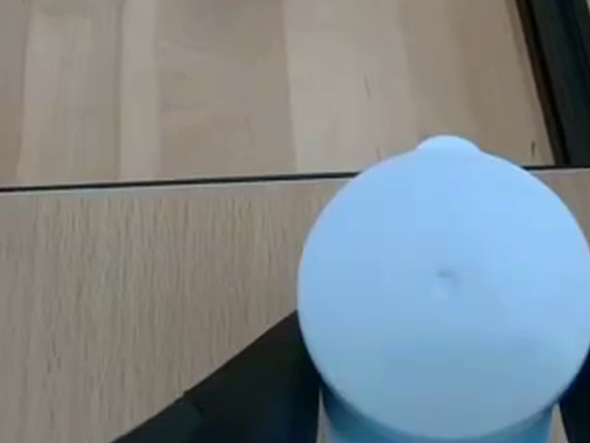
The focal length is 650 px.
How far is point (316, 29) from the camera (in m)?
0.254
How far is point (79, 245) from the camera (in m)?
0.167
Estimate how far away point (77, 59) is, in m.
0.235
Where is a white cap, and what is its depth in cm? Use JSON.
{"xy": [448, 273], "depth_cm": 8.2}
